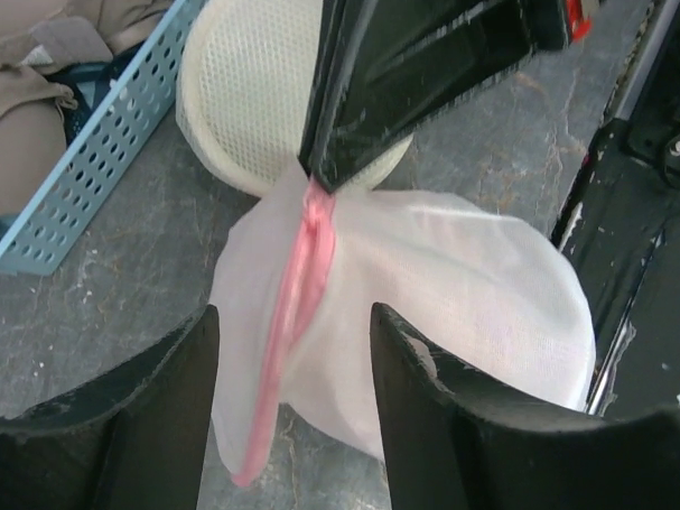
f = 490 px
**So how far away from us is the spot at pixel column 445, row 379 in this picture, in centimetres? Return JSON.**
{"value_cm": 9.0}

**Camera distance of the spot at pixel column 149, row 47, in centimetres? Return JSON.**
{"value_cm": 29.3}

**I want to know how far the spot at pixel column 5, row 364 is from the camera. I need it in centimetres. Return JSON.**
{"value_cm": 33.1}

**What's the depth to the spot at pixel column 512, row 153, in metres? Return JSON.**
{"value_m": 0.385}

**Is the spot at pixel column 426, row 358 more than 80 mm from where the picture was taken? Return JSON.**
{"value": true}

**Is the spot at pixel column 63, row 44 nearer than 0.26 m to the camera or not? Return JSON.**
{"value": false}

